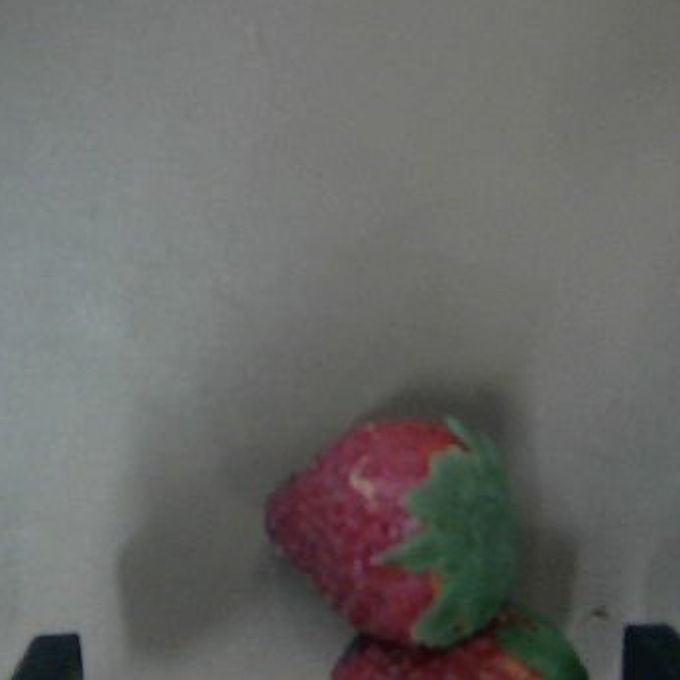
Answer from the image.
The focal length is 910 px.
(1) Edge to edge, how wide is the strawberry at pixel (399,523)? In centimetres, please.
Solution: 3.3
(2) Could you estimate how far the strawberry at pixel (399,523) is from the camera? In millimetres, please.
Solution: 121
